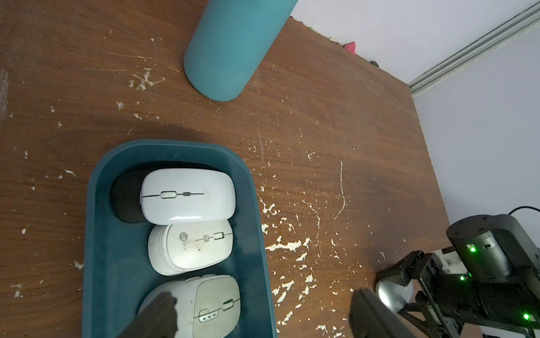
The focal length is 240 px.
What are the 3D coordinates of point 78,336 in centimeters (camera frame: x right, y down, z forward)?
(-17.4, 14.2, 21.0)

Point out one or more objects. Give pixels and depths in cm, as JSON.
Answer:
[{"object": "box", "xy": [107, 259], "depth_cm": 23.0}]

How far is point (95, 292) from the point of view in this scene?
19.0 cm

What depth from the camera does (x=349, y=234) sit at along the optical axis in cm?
45.1

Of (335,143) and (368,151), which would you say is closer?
(335,143)

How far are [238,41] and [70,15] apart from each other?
0.216 metres

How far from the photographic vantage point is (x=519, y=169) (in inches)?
24.61

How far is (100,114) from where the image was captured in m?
0.273

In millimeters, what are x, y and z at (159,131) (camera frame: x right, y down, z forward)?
(-146, -46, 306)

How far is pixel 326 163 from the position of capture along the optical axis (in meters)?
0.475

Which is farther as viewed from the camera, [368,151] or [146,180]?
[368,151]

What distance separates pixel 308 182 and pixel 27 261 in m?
0.368

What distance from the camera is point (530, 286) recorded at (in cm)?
26.6

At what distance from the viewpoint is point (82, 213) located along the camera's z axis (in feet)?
0.777

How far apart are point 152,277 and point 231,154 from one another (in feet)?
0.496

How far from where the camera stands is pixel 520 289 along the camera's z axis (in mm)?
276

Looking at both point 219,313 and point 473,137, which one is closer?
point 219,313

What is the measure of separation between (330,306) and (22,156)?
425 millimetres
